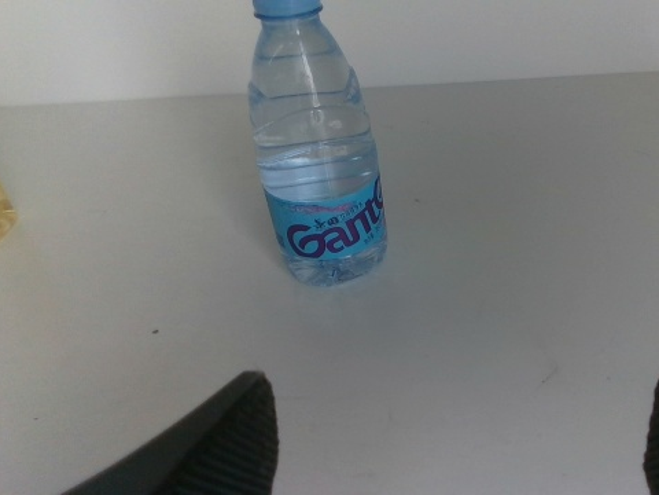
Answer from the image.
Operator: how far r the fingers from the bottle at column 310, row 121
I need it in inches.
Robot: About 9.0in
